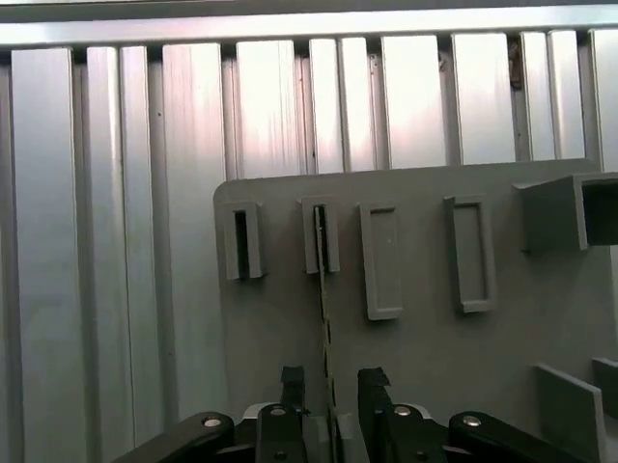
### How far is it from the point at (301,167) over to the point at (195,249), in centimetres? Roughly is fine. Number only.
7

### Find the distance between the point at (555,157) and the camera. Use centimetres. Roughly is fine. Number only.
21

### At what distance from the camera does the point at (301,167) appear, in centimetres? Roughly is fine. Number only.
21

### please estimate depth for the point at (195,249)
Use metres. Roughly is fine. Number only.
0.20

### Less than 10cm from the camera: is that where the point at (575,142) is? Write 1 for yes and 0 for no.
0

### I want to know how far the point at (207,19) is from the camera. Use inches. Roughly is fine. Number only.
8

